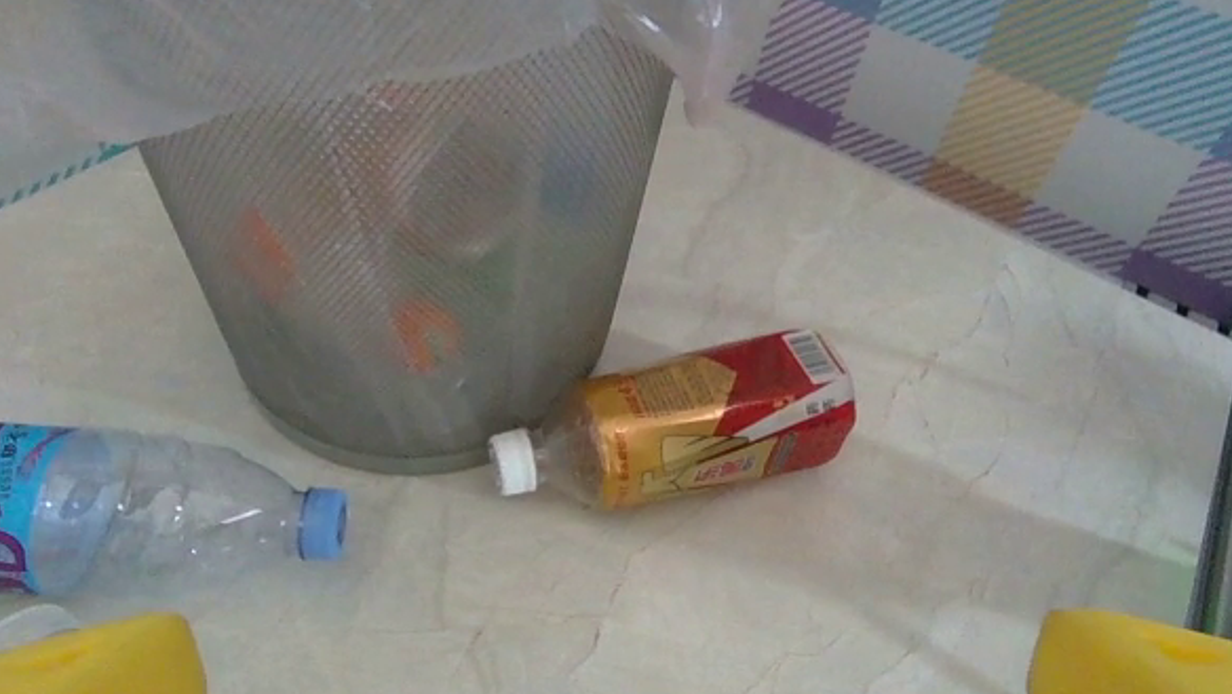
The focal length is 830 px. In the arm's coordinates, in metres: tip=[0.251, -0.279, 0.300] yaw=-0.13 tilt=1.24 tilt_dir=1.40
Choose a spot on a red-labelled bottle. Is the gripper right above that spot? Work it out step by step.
Red-labelled bottle: pixel (684, 422)
Where the gripper would land: below the image
Gap right in the image ≈ 0.059 m
Gap up in the image ≈ 0.210 m
Image right, in the arm's axes = (cos(yaw), sin(yaw)) = (cos(-0.13), sin(-0.13)) = (0.992, -0.130)
Image up, in the arm's axes = (-sin(yaw), cos(yaw)) = (0.130, 0.992)
Move = gap right * image right + gap up * image up = 0.059 * (0.992, -0.130) + 0.210 * (0.130, 0.992) = (0.086, 0.201) m
New position = tip + move = (0.251, -0.279) + (0.086, 0.201) = (0.337, -0.078) m
Distance to move = sqrt(0.086^2 + 0.201^2) = 0.219 m
Lined up (within 0.02 m)? 0.219 >= 0.02, so no
